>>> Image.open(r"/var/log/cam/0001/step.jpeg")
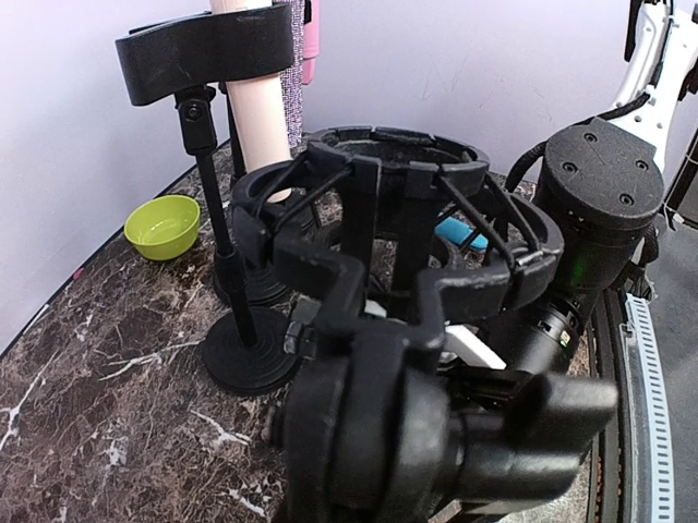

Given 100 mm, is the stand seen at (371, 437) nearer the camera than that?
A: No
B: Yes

B

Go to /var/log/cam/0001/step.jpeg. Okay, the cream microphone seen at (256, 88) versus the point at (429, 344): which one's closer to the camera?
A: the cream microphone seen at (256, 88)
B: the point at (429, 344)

B

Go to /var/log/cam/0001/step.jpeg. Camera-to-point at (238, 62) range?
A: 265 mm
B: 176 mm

B

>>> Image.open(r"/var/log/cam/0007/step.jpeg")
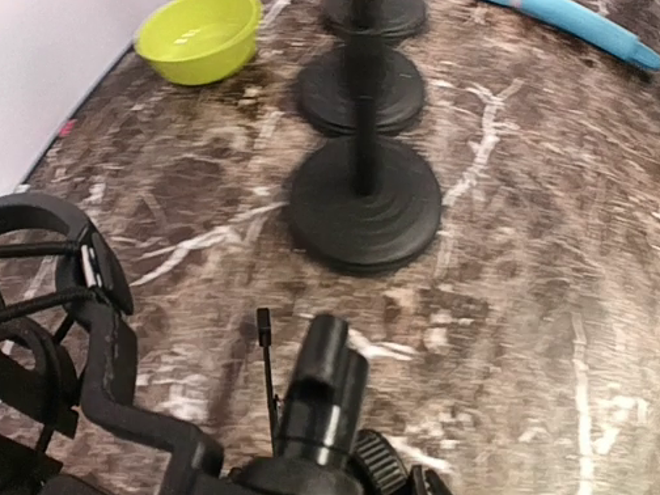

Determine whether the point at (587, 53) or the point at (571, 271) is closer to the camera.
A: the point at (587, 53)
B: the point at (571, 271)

B

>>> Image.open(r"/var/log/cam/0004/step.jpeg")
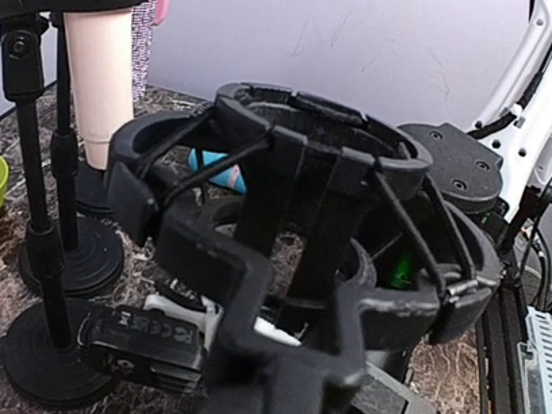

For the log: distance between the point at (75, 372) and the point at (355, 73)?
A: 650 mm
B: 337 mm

A

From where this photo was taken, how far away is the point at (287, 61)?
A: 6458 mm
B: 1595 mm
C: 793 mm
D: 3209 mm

C

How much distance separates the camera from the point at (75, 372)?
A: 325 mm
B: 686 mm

A

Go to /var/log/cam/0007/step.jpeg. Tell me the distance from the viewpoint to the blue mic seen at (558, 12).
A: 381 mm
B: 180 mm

A

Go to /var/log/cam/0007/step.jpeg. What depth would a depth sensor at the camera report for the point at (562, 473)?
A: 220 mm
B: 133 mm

A

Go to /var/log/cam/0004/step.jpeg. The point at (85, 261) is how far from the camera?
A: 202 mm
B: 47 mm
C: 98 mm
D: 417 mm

D

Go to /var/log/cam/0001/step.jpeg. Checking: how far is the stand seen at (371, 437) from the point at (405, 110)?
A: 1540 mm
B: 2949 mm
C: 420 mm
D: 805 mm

D

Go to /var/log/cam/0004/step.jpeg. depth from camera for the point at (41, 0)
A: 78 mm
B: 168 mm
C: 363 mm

B

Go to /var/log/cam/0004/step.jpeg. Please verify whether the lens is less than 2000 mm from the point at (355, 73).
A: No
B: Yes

B

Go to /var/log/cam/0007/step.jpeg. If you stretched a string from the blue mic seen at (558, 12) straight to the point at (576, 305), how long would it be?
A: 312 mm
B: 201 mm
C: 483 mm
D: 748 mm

A

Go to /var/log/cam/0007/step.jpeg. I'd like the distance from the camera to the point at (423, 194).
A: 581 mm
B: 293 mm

B

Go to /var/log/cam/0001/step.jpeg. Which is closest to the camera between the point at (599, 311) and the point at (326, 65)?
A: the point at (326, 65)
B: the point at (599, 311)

B

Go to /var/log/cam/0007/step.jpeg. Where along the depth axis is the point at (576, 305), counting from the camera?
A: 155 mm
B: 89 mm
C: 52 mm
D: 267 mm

D

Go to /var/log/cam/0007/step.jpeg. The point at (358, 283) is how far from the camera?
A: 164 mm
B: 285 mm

B

